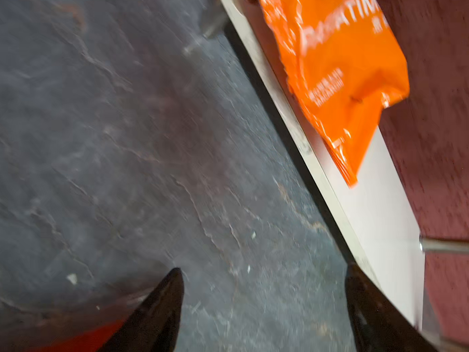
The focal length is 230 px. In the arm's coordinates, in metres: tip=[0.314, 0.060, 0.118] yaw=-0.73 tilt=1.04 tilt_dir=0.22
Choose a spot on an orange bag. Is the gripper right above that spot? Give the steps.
Orange bag: at (342, 57)
Where the gripper would land: (157, 257)
Gap right in the picture ≈ 0.098 m
Gap up in the picture ≈ 0.155 m
Picture right, in the arm's axes = (cos(yaw), sin(yaw)) = (cos(-0.73), sin(-0.73)) = (0.745, -0.667)
Picture up, in the arm's axes = (-sin(yaw), cos(yaw)) = (0.667, 0.745)
Move = gap right × picture right + gap up × picture up = 0.098 × (0.745, -0.667) + 0.155 × (0.667, 0.745) = (0.176, 0.050) m
Goal = tip + move = (0.314, 0.060) + (0.176, 0.050) = (0.490, 0.110) m
Distance to move = √(0.176² + 0.050²) = 0.183 m
Lined up (within 0.02 m)? 0.183 ≥ 0.02, so no
